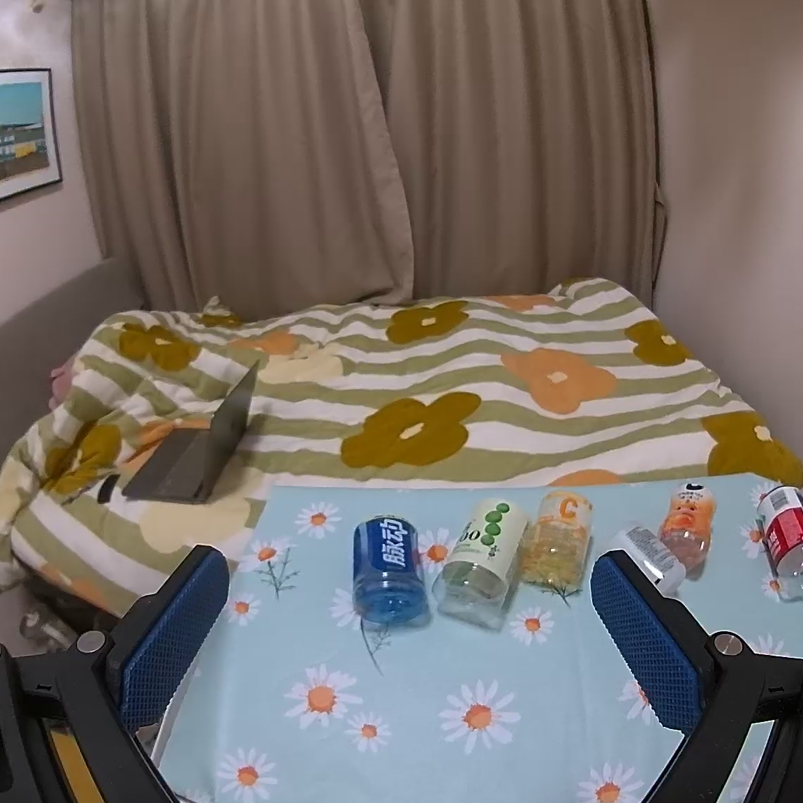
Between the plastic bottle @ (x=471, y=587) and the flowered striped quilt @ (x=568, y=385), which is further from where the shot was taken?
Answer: the flowered striped quilt
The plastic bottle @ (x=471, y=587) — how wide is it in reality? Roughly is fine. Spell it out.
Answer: six centimetres
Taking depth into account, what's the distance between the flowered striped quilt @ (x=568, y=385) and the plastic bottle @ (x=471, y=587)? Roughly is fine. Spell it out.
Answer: seventy-seven centimetres
